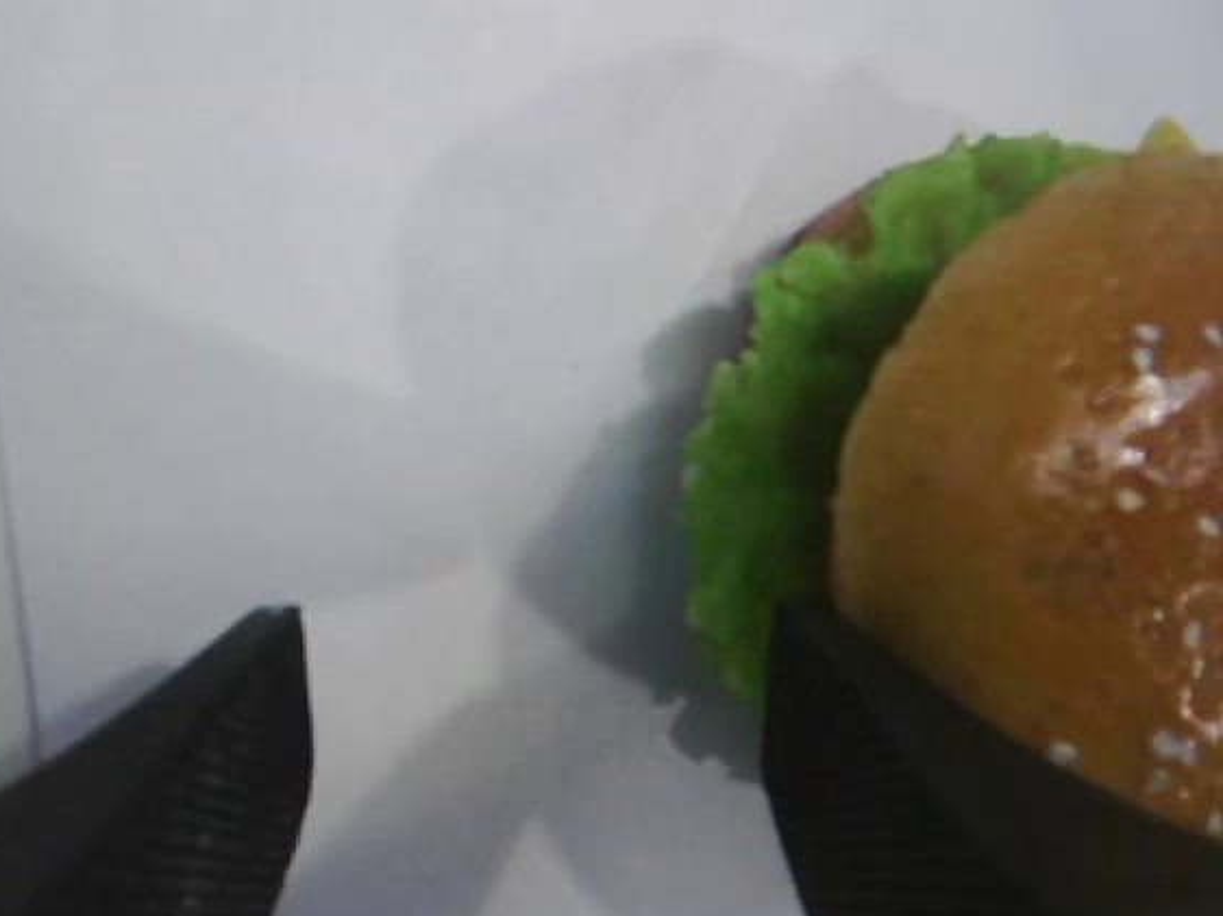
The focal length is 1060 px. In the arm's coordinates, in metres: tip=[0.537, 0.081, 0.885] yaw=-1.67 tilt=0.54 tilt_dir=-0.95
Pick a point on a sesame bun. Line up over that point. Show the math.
Sesame bun: at (1028, 549)
Where the gripper would land: (447, 668)
Gap right in the picture ≈ 0.035 m
Gap up in the picture ≈ 0.021 m
Picture right, in the arm's axes = (cos(yaw), sin(yaw)) = (cos(-1.67), sin(-1.67)) = (-0.099, -0.995)
Picture up, in the arm's axes = (-sin(yaw), cos(yaw)) = (0.995, -0.099)
Move = gap right * picture right + gap up * picture up = 0.035 * (-0.099, -0.995) + 0.021 * (0.995, -0.099) = (0.017, -0.037) m
New position = tip + move = (0.537, 0.081) + (0.017, -0.037) = (0.554, 0.044) m
Distance to move = sqrt(0.017^2 + (-0.037)^2) = 0.041 m
Already lined up (within 0.02 m)? 0.041 >= 0.02, so no
